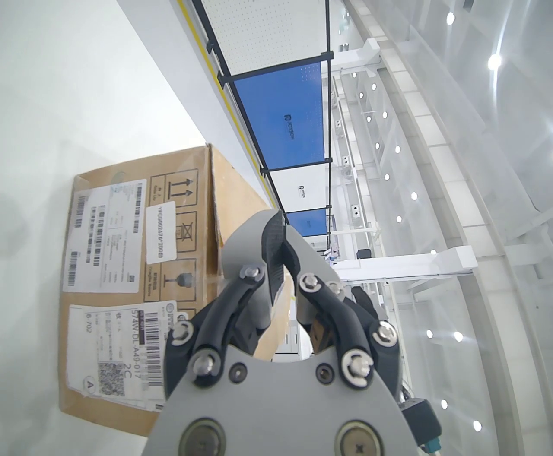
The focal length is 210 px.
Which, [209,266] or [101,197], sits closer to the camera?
[209,266]

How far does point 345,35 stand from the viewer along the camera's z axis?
5311 millimetres

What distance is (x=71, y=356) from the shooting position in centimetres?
16.2

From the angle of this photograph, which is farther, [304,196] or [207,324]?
[304,196]

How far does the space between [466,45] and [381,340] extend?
6.110 metres

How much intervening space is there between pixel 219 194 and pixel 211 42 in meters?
2.499

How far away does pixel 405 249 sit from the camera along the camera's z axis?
576.7 cm

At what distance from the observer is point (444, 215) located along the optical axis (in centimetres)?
495.5

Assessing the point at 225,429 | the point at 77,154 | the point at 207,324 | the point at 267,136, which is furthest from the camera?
the point at 267,136

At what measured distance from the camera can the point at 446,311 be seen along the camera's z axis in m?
4.781

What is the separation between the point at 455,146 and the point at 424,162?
78.9cm

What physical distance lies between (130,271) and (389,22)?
326.70 inches

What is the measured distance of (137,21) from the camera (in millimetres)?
1076

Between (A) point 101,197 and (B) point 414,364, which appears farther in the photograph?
(B) point 414,364

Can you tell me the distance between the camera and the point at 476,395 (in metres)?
3.736

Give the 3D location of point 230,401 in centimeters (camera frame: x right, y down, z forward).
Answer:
(-1.3, 4.6, 5.3)

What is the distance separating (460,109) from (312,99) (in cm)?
403.8

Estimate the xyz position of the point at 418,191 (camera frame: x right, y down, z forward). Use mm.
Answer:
(3638, -972, 5380)

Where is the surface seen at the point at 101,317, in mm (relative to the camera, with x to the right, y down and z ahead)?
(-149, 74, 163)

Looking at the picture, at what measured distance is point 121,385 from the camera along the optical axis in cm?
14.9

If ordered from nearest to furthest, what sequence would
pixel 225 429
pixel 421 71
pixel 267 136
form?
pixel 225 429 → pixel 267 136 → pixel 421 71

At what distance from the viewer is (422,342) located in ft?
17.685

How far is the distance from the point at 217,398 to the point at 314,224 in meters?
5.134
